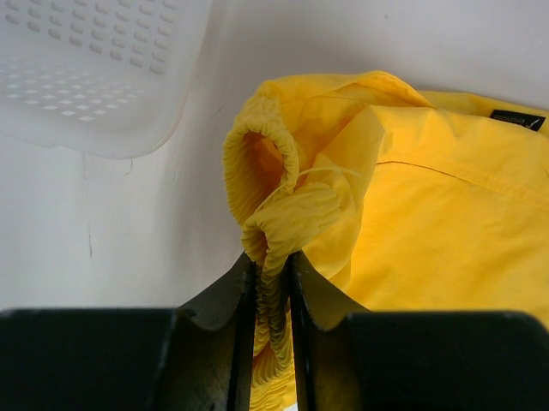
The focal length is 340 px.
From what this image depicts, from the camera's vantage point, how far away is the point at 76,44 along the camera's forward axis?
224 mm

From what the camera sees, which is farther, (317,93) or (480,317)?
(317,93)

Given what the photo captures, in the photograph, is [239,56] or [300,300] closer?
[300,300]

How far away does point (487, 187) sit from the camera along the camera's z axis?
249 mm

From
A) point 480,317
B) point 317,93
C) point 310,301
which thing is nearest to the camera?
point 480,317

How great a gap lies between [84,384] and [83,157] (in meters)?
0.287

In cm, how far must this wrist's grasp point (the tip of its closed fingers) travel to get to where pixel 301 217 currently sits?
3.5

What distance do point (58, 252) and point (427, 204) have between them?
0.326 metres

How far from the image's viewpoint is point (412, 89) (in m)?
0.213

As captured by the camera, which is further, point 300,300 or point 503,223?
point 503,223

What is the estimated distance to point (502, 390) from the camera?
2.8cm

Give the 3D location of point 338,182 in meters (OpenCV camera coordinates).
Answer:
(0.024, -0.011, 0.145)

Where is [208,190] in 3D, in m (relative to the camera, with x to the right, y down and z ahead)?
(-0.063, -0.015, 0.275)

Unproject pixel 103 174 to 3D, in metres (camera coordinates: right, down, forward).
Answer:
(-0.152, -0.028, 0.270)

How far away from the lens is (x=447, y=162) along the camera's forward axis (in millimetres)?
237

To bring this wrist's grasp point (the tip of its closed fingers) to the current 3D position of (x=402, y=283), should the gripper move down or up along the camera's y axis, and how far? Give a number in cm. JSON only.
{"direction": "down", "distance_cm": 4.3}

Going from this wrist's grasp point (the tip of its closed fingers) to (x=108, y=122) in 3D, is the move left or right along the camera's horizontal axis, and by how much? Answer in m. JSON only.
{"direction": "left", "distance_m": 0.080}

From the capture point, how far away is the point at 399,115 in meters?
0.209

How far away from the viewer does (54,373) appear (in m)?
0.029

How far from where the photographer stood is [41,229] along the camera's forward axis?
29.0 centimetres

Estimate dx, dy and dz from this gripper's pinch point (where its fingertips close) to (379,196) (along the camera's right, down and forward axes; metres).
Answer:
(0.073, -0.026, 0.098)

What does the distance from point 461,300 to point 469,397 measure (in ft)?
0.933

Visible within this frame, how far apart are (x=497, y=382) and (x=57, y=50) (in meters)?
0.291

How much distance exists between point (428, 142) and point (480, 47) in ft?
0.320

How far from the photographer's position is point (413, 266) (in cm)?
26.4

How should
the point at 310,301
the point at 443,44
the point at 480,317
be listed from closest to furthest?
1. the point at 480,317
2. the point at 310,301
3. the point at 443,44

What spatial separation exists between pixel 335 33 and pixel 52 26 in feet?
0.653
